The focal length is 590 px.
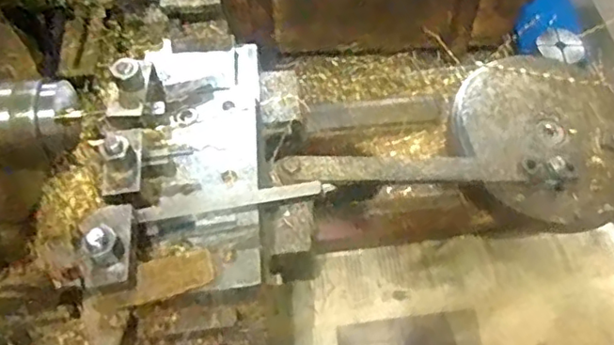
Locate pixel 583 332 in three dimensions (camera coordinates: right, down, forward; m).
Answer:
(0.273, 0.157, 0.574)

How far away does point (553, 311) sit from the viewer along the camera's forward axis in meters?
0.570

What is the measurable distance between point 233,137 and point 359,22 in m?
0.321

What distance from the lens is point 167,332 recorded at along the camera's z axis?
45.6cm

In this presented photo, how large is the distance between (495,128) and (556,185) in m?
0.079

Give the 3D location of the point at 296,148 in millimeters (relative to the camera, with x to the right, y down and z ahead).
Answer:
(-9, -24, 598)

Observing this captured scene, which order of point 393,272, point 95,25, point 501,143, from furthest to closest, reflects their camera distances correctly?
point 95,25 > point 393,272 > point 501,143

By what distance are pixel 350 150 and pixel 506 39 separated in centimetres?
34.3

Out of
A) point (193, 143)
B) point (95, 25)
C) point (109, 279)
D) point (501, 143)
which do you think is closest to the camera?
point (109, 279)

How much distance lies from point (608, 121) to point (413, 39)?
288 mm

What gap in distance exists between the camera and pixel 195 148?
0.491 m

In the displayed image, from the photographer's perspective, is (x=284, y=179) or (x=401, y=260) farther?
(x=401, y=260)

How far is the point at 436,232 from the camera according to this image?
54.8 cm

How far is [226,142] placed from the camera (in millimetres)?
494

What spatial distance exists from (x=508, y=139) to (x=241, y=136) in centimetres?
25.1

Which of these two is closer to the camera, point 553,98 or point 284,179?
point 284,179

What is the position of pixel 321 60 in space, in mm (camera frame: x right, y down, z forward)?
(21, -153, 803)

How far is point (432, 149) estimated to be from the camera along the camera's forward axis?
59.7 cm

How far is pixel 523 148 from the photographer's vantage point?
54.4 centimetres

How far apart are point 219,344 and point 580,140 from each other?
0.370 meters

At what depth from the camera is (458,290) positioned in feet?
1.911

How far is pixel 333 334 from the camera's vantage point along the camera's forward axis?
584 millimetres

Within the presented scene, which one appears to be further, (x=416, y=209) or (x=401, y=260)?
(x=401, y=260)
